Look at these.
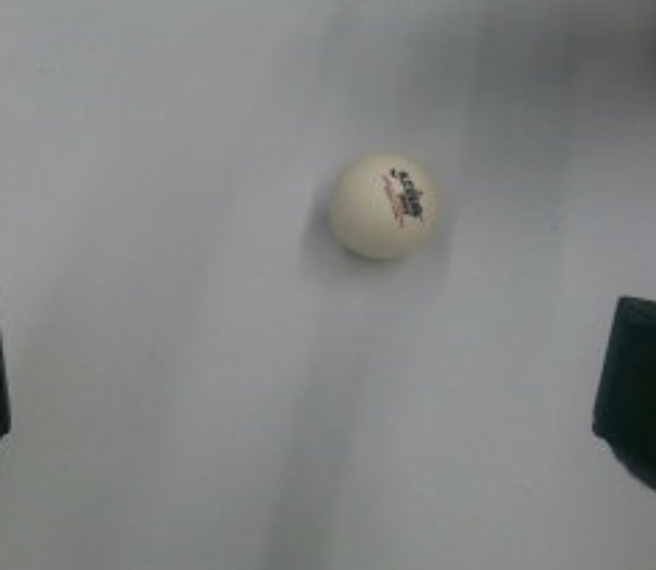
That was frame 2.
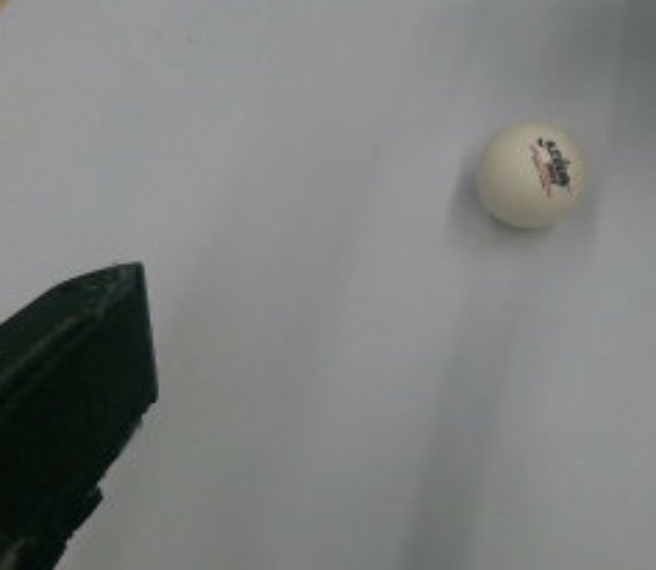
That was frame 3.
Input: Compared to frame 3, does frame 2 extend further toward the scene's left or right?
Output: Right
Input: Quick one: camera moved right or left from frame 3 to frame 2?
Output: Right
